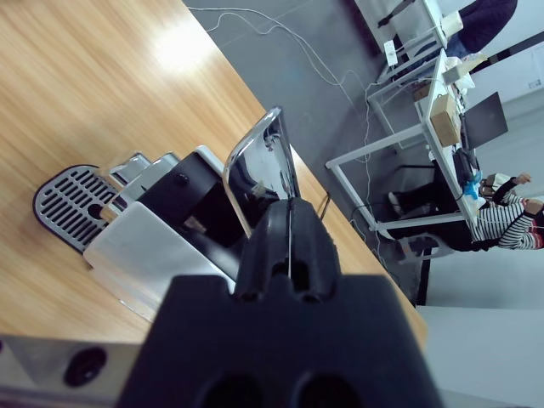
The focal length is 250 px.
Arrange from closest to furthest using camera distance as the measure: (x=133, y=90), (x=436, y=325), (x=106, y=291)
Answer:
(x=106, y=291) < (x=133, y=90) < (x=436, y=325)

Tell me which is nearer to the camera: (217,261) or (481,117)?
(217,261)

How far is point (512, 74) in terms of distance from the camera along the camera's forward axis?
324.1cm

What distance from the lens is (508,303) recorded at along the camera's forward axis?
2080mm

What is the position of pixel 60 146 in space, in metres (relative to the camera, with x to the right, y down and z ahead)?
(-0.247, -0.078, 0.281)

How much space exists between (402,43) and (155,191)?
4.315 m

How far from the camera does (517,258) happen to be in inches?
90.45

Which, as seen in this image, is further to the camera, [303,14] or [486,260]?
[486,260]

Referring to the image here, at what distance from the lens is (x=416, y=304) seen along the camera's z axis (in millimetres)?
2484

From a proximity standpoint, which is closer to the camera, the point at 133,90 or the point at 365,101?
the point at 133,90

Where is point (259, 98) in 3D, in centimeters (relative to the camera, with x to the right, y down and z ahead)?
(-12.1, -73.8, 158.0)

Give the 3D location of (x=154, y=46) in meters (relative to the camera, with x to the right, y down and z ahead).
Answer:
(-0.188, -0.256, 0.377)

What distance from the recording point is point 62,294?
260 mm

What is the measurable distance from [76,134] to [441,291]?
2.985 m

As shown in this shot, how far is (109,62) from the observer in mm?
330

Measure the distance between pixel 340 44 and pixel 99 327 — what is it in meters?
2.973

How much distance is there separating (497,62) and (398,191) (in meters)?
2.448

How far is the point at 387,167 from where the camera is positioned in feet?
8.992

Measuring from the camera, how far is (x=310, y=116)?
191.3cm

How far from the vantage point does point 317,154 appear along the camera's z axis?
1886 millimetres

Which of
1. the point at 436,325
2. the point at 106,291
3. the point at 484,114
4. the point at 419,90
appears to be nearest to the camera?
the point at 106,291

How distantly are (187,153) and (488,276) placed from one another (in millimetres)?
2940

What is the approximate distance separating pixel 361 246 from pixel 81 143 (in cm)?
60.9
